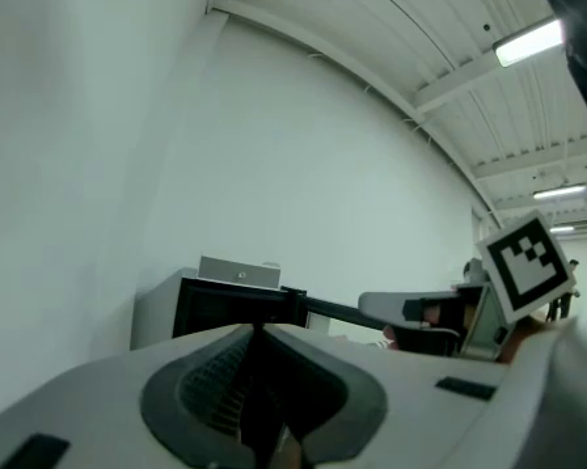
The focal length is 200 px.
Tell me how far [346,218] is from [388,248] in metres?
0.47

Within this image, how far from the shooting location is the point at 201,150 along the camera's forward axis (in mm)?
828

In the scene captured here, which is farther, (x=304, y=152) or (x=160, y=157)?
(x=304, y=152)

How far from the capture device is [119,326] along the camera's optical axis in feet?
1.82

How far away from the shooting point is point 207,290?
499mm

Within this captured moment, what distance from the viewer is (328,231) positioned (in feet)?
3.83

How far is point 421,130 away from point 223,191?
2400 millimetres

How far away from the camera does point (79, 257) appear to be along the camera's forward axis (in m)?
0.38

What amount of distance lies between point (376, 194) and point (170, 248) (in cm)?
138.0

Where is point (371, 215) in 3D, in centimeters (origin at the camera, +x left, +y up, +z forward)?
(-54.8, 12.9, 138.1)

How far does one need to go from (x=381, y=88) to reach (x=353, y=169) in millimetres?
1000

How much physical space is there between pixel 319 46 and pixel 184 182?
1506mm

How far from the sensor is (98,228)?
1.594 feet

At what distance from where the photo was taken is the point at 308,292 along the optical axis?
3.509 feet

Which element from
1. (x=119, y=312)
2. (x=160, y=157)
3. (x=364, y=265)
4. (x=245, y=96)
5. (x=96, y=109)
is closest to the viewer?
(x=96, y=109)

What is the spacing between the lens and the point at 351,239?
1260mm

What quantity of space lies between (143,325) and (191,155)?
80.4 centimetres

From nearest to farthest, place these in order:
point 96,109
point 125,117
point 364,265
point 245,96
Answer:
point 96,109 → point 125,117 → point 245,96 → point 364,265

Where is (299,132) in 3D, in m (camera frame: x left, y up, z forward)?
(-0.053, 0.620, 1.135)

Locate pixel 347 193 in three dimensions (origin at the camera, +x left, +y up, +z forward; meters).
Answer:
(-0.358, 0.265, 1.282)

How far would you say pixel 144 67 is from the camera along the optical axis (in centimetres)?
46.4

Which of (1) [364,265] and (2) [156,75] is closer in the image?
(2) [156,75]

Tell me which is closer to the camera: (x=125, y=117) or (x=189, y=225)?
(x=125, y=117)
